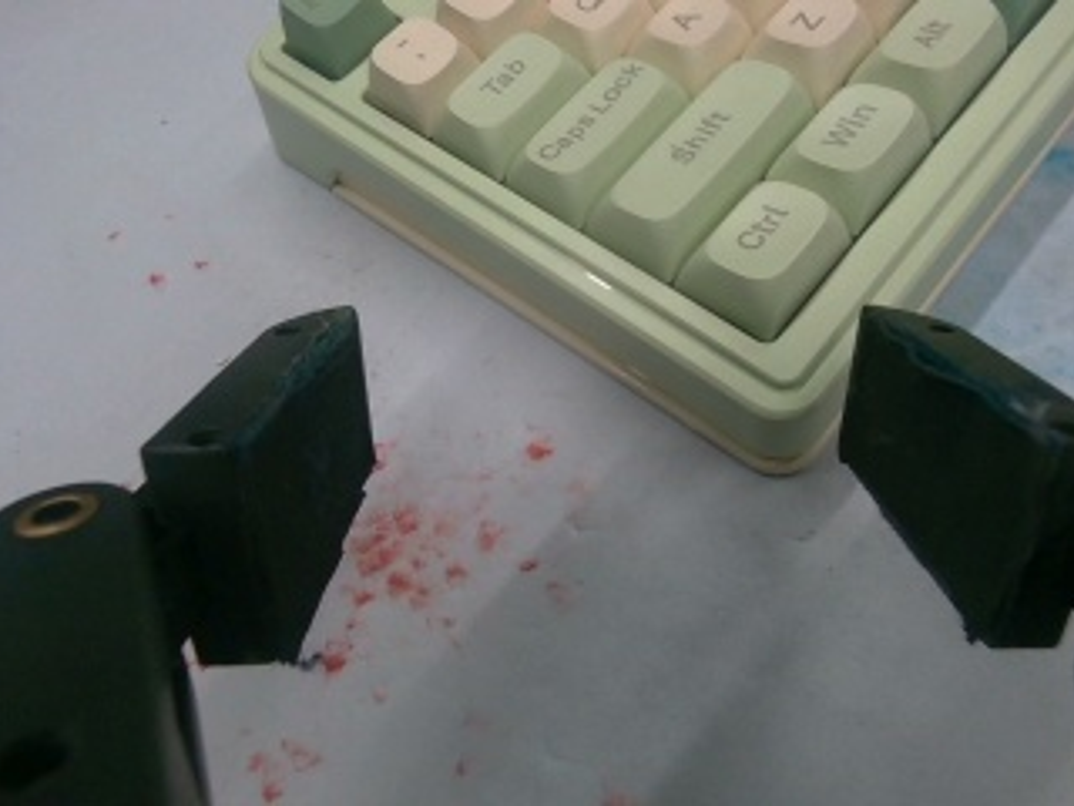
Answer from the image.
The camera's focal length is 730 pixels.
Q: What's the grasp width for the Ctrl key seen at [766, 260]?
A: 2.2 cm.
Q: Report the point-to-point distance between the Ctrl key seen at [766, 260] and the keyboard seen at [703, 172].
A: 1.9 cm.
